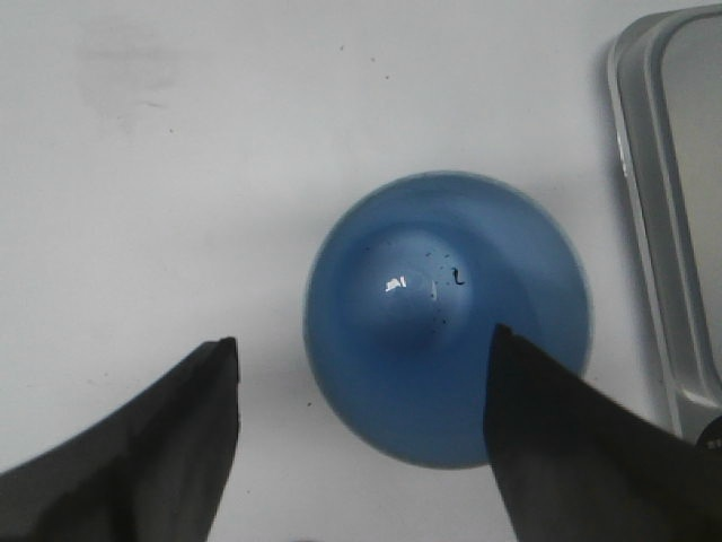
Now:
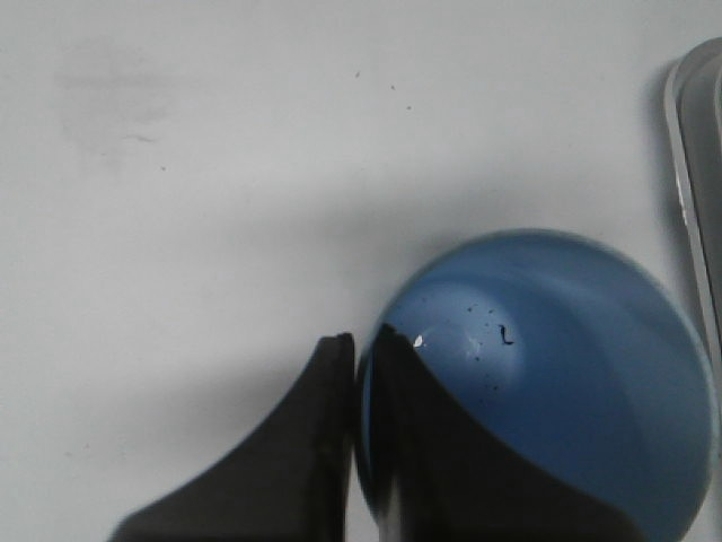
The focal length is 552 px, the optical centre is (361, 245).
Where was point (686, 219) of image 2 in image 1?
[626, 172]
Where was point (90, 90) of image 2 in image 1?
[106, 62]
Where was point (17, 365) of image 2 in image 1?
[45, 302]
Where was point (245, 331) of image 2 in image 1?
[245, 273]
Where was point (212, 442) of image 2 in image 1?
hidden
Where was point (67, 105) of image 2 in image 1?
[85, 75]
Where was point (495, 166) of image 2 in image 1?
[463, 129]
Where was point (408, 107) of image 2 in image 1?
[386, 77]
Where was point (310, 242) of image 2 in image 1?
[301, 195]
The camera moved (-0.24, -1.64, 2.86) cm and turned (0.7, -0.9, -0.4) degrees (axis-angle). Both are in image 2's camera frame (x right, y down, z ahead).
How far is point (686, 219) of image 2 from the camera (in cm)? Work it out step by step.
In image 1: (626, 172)
Lens distortion: small
Corrected for the turn = (626, 172) rotated by (-0.7, 0.9, 0.4) degrees = (637, 180)
Parallax in x = 637 - 686 = -49 px
Pixels from centre = 637 - 361 = 276 px
Depth = (focal length * move right - pixels from centre * move ahead) / parallax = (552 * (-0.24) - 276 * 2.86) / (-49) = (-132.48 - 789.36) / (-49) = -921.84 / (-49) = 18.8 cm
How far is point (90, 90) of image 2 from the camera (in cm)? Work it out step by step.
In image 1: (106, 62)
Lens distortion: small
Corrected for the turn = (106, 62) rotated by (-0.7, 0.9, 0.4) degrees = (119, 69)
Parallax in x = 119 - 90 = 29 px
Pixels from centre = 119 - 361 = -242 px
Depth = (focal length * move right - pixels from centre * move ahead) / parallax = (552 * (-0.24) - (-242) * 2.86) / 29 = (-132.48 - (-692.12)) / 29 = 559.64 / 29 = 19.3 cm
